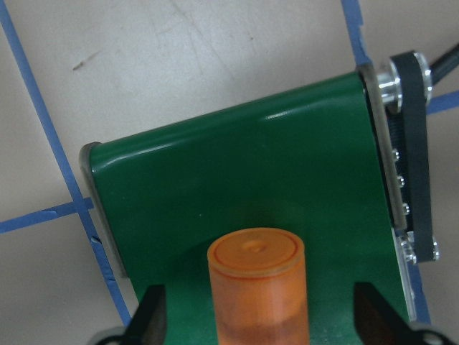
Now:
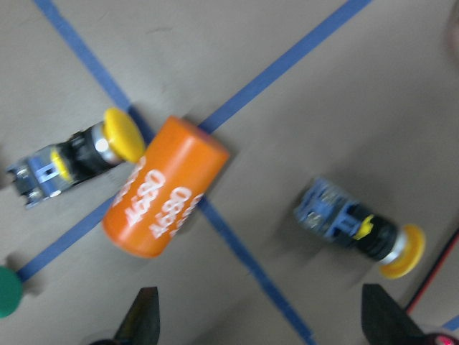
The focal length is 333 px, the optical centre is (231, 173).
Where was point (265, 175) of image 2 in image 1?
out of view
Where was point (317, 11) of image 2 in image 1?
out of view
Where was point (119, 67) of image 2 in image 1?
out of view
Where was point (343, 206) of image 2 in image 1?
out of view
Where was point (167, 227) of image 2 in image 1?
out of view
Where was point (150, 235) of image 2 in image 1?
out of view
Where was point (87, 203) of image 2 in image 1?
out of view
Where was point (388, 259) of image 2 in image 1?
out of view
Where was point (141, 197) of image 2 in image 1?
out of view
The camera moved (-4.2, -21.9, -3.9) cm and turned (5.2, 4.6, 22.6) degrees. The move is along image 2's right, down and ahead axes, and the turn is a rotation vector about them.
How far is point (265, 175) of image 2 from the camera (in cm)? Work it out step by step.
In image 1: out of view, so can't triangulate
Depth by eye ≈ 24.2 cm
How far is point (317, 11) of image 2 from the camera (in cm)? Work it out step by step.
In image 1: out of view, so can't triangulate
Depth by eye ≈ 22.0 cm
